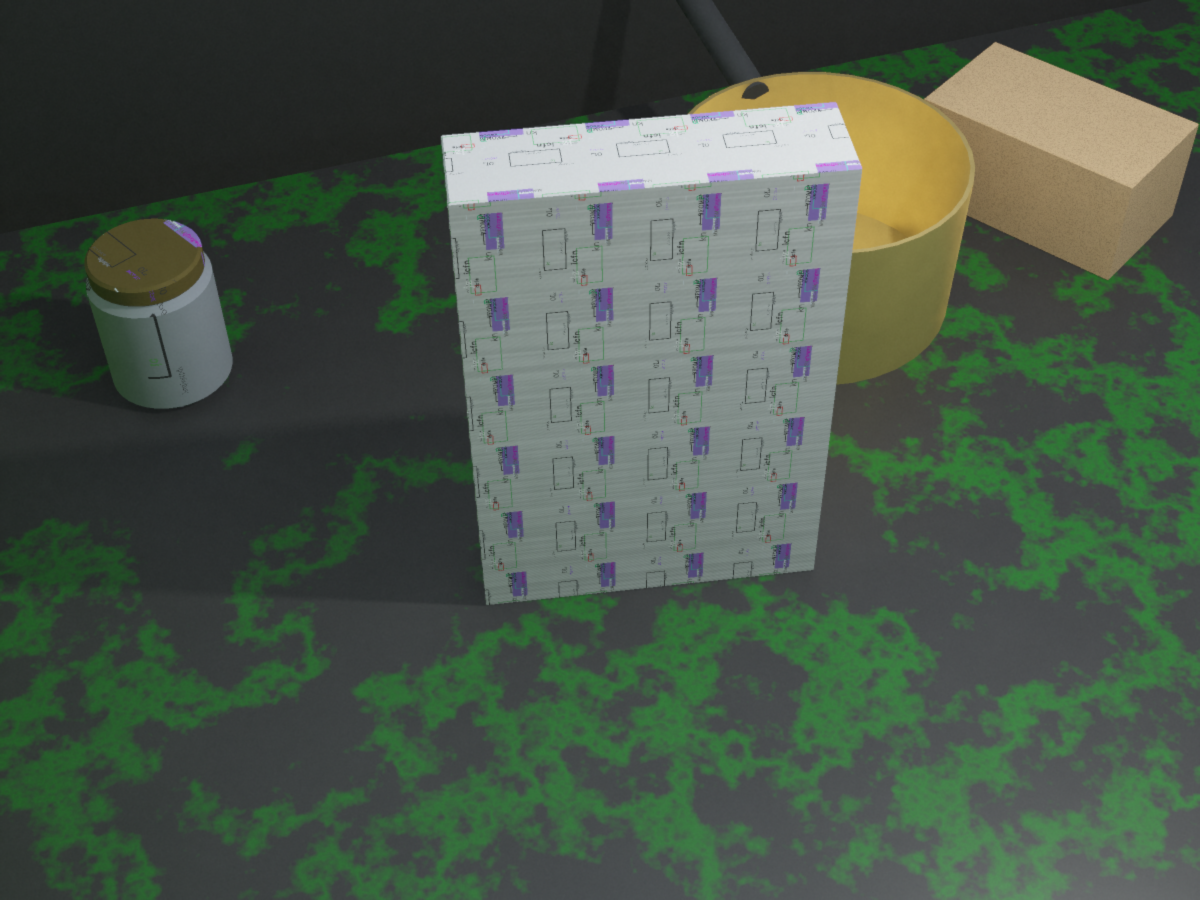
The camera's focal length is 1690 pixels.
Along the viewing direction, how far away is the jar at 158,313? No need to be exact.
around 106 cm

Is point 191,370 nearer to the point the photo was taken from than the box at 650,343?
no

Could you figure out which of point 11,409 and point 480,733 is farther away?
point 11,409

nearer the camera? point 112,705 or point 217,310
point 112,705

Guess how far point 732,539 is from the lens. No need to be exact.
around 99 cm

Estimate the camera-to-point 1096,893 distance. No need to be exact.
around 86 cm

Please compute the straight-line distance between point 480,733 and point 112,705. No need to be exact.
around 21 cm

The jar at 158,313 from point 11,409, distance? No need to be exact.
around 14 cm

